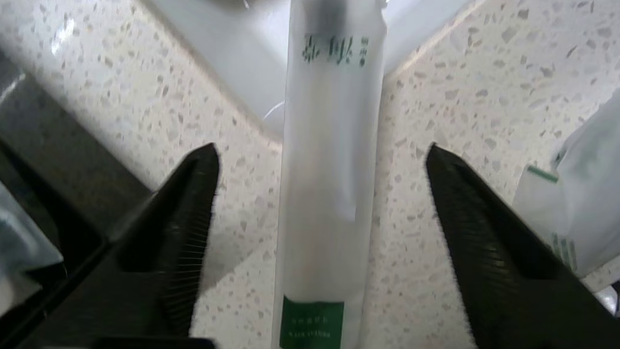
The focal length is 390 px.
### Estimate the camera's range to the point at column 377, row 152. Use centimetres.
15.7 cm

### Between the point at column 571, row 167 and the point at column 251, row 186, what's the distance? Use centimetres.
11.6 cm

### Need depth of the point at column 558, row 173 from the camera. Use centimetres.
12.9 cm

